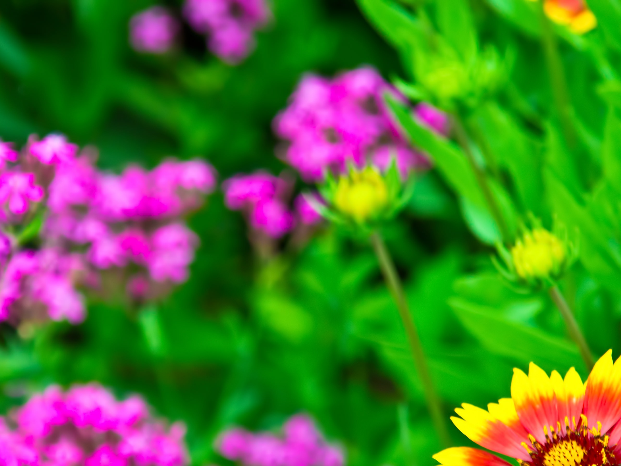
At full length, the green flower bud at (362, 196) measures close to 2.6 cm.
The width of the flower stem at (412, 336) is 0.3 cm.
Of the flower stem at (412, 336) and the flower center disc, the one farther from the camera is the flower stem.
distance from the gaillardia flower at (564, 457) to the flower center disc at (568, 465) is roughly 0.2 cm
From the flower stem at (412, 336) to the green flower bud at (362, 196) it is 4.1 cm.
